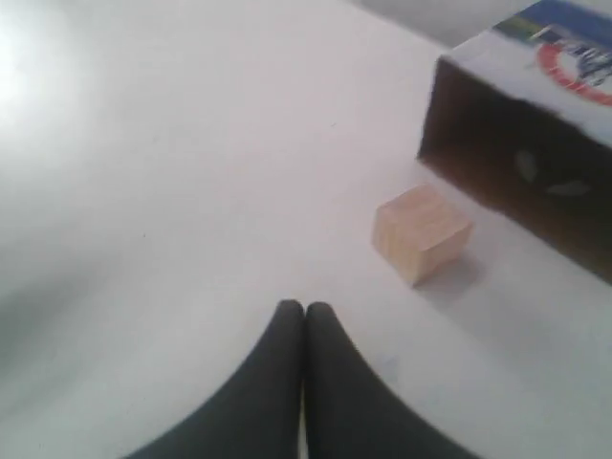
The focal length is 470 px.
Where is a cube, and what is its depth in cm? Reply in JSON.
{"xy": [422, 233], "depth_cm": 40.9}
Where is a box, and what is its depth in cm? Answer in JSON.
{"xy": [523, 153], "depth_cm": 56.4}
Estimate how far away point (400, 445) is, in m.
0.061
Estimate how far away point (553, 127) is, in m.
0.424
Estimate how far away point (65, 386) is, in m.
0.380
